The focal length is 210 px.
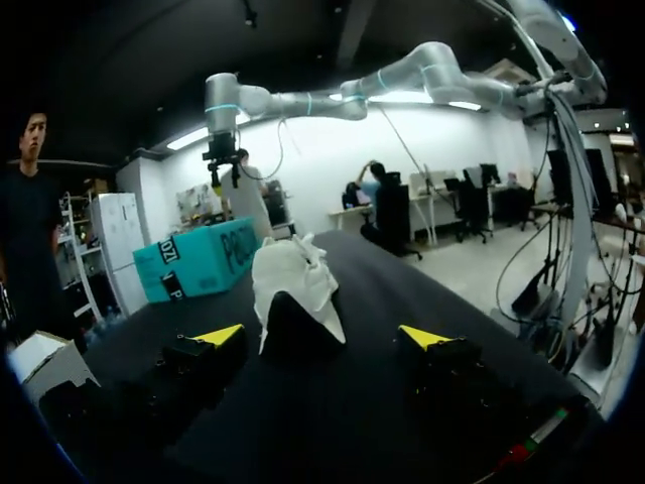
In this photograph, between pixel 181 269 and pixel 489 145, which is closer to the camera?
pixel 181 269

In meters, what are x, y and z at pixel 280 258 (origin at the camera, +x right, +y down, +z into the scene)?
(-0.036, 0.010, 0.181)

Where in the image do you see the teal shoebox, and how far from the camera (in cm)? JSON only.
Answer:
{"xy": [202, 264], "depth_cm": 43.5}

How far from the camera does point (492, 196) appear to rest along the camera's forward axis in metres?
3.04

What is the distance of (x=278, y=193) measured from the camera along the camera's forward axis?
277.6cm

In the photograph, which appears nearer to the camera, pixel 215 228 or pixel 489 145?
pixel 215 228

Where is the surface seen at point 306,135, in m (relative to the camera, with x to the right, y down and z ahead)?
(-0.257, -1.788, 3.071)

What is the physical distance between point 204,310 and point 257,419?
0.31 metres

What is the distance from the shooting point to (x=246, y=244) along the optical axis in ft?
2.17

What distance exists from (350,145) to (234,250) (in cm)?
313.4

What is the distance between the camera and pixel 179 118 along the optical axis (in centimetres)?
237.5

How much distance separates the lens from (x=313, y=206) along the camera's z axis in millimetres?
3292

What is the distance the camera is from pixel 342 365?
0.18 m

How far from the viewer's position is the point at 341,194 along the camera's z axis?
10.750 ft

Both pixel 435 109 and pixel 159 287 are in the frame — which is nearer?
pixel 159 287

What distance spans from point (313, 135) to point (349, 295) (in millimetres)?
3329

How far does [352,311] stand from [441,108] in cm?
452.2

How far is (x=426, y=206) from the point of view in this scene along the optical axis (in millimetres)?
3076
